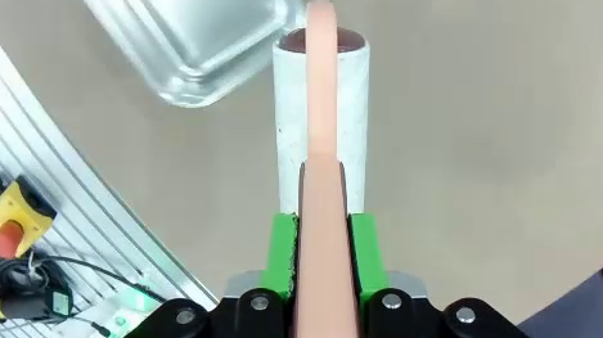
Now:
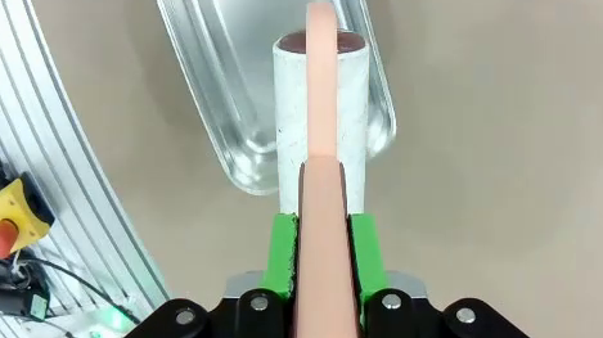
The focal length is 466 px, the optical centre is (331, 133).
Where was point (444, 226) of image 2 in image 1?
[406, 117]
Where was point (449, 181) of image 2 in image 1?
[396, 69]
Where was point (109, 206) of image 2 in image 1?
[102, 186]
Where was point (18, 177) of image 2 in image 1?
[14, 180]
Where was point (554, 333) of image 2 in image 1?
[567, 218]
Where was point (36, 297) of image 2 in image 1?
[56, 294]
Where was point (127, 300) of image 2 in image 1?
[142, 276]
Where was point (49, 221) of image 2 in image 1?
[51, 215]
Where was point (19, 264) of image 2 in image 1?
[34, 265]
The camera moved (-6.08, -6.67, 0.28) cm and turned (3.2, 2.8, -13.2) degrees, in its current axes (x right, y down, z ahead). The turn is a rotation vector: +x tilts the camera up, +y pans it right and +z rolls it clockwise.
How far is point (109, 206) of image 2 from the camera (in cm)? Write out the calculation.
In image 1: (102, 186)
Lens distortion: too large to triangulate
Depth ~ 54.7 cm
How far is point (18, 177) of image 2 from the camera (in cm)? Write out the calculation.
In image 1: (14, 180)
Lens distortion: too large to triangulate
Depth ~ 49.8 cm
